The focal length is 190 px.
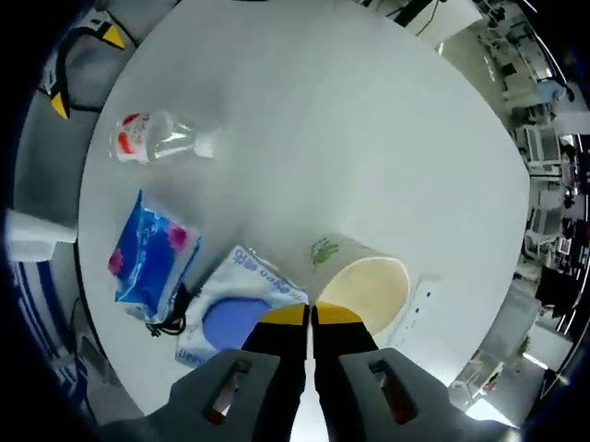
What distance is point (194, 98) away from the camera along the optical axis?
17.6 cm

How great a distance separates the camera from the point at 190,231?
176mm

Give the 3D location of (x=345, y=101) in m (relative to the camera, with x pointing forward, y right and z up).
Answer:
(0.211, 0.048, 0.141)

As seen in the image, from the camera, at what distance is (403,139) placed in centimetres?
23.0

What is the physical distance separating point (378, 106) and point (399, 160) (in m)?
0.079

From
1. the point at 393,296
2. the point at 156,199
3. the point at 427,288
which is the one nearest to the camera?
the point at 393,296

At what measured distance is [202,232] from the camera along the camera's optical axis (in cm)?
19.5

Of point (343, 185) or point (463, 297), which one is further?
point (463, 297)

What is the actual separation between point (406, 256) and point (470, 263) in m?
0.210

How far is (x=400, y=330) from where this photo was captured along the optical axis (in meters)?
0.266

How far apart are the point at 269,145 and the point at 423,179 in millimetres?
214

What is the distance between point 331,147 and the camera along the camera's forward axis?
0.213 metres

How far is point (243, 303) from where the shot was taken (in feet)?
0.644

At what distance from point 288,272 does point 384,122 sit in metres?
0.225

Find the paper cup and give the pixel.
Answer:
(360, 279)

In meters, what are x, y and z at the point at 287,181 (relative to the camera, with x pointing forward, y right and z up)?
(0.208, -0.021, 0.036)

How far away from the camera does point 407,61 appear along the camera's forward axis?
0.221m

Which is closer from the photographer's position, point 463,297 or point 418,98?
point 418,98
